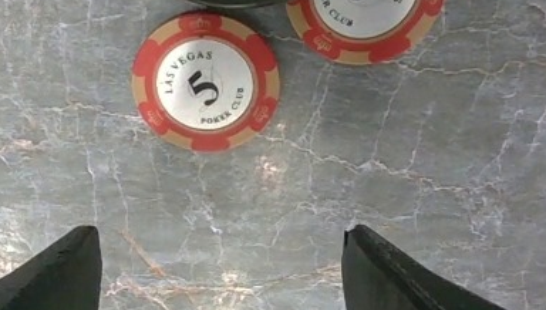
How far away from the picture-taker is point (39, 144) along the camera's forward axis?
0.175m

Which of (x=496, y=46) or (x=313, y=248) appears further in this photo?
(x=313, y=248)

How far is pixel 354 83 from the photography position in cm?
16.9

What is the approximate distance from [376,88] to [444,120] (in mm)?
22

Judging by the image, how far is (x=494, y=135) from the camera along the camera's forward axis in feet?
0.583

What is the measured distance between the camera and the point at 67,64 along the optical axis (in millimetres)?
164

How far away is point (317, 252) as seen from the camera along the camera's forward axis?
0.196 m

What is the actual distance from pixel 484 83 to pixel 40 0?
119mm

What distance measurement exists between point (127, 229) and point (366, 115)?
0.266 feet

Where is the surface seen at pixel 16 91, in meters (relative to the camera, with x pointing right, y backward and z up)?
(-0.072, -0.167, 0.018)

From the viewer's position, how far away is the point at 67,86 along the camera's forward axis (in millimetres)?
167

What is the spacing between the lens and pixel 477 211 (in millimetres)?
190

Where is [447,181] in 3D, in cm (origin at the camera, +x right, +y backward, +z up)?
(5.1, -18.5, -0.8)

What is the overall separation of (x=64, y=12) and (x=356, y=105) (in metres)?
0.082

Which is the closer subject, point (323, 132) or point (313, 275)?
point (323, 132)

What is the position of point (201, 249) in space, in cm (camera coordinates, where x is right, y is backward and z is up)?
(-2.3, -19.4, -3.0)

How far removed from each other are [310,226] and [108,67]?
0.253ft

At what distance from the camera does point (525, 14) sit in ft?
0.530

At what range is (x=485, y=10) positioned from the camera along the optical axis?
161 mm
